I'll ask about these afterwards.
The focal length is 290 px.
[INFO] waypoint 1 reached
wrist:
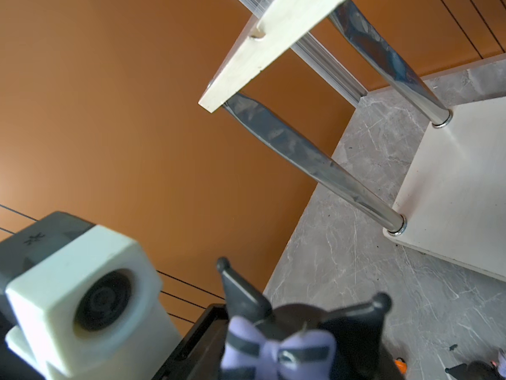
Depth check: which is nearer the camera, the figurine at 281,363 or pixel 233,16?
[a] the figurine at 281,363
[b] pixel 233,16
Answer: [a] the figurine at 281,363
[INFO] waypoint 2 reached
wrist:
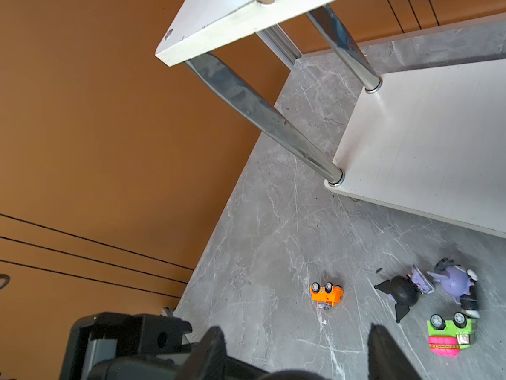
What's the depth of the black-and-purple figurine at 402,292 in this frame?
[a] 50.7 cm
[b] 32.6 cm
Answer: [b] 32.6 cm
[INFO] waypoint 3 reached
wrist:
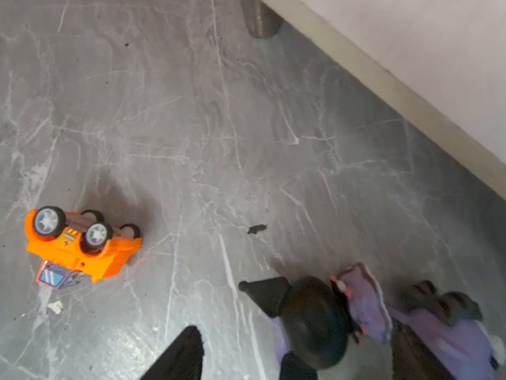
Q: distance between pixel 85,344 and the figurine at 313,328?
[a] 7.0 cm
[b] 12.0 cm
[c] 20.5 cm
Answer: [b] 12.0 cm
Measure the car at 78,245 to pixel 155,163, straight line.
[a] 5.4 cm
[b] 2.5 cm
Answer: [a] 5.4 cm
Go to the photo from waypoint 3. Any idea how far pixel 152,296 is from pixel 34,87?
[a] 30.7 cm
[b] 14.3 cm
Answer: [b] 14.3 cm
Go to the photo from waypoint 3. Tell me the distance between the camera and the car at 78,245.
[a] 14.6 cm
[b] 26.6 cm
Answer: [a] 14.6 cm
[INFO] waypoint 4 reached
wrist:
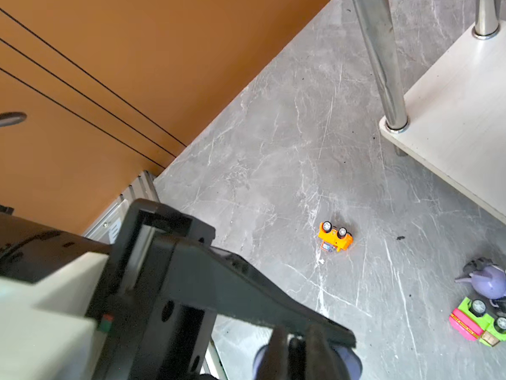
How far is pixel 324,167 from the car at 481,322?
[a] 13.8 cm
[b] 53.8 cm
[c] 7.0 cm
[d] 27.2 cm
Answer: [d] 27.2 cm
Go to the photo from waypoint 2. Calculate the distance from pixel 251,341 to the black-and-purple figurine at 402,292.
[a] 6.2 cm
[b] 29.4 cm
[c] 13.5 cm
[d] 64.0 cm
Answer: [b] 29.4 cm
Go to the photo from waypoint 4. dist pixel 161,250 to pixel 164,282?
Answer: 1.1 cm
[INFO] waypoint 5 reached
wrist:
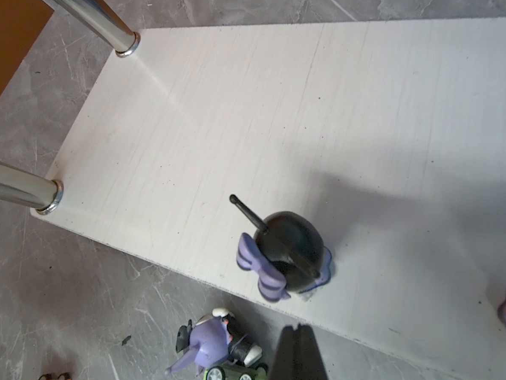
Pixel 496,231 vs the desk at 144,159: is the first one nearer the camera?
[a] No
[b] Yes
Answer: [b] Yes
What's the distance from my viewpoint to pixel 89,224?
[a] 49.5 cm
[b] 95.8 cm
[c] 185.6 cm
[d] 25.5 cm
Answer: [d] 25.5 cm
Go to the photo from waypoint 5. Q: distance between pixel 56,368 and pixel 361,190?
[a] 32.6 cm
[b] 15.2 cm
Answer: [a] 32.6 cm
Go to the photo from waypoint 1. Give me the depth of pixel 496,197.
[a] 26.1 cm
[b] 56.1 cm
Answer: [a] 26.1 cm
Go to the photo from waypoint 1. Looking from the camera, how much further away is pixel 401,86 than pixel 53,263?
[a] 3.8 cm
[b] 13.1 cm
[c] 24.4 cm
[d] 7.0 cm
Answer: [c] 24.4 cm
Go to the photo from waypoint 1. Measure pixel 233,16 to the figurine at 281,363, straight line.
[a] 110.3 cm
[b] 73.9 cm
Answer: [b] 73.9 cm
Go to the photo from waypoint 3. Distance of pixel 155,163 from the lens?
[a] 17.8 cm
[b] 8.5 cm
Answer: [a] 17.8 cm
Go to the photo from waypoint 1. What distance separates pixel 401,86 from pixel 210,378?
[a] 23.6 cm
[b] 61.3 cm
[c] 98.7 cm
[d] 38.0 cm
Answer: [d] 38.0 cm
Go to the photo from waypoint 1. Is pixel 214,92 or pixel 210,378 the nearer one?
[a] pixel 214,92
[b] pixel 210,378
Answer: [b] pixel 210,378
